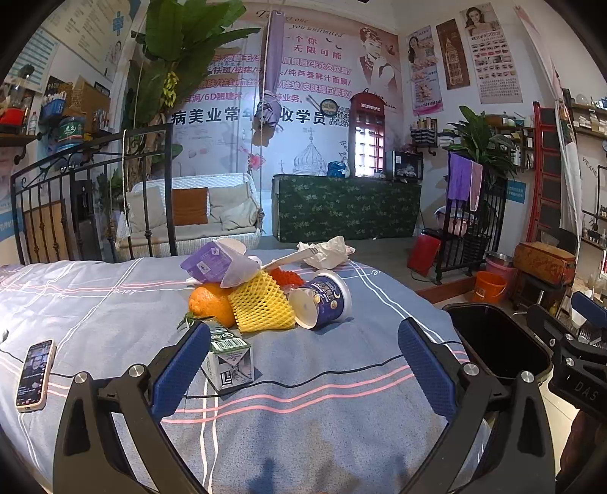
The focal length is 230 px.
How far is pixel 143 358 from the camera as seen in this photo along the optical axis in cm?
21.8

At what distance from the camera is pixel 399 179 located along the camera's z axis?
2.733 meters

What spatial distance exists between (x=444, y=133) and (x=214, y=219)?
2.559 m

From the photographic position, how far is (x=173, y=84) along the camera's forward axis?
139.6 cm

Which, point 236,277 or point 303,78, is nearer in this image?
point 236,277

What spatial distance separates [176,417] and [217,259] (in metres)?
0.194

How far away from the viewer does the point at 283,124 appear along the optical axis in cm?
245.0

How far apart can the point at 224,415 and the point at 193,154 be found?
2.745m

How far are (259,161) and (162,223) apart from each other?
1.351m

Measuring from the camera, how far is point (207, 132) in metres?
2.224

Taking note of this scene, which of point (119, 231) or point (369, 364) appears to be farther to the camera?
point (119, 231)

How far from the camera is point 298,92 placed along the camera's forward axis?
2.350m

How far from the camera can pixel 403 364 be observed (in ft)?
0.760

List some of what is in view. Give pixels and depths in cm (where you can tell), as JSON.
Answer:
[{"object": "phone", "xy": [35, 374]}, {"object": "purple wrapper", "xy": [213, 262], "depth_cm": 28.6}, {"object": "bed", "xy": [323, 410], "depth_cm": 17.7}, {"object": "thin black cable", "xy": [341, 372]}, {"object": "orange", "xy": [211, 304], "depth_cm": 28.8}, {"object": "yellow foam net", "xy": [262, 304]}]

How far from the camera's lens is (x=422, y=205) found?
2.773m

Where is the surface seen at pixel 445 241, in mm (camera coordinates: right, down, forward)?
(1020, -109, 1468)

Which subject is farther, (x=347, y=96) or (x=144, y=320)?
(x=347, y=96)

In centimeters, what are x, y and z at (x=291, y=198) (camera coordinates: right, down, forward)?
(-13.6, -60.4, 236.7)
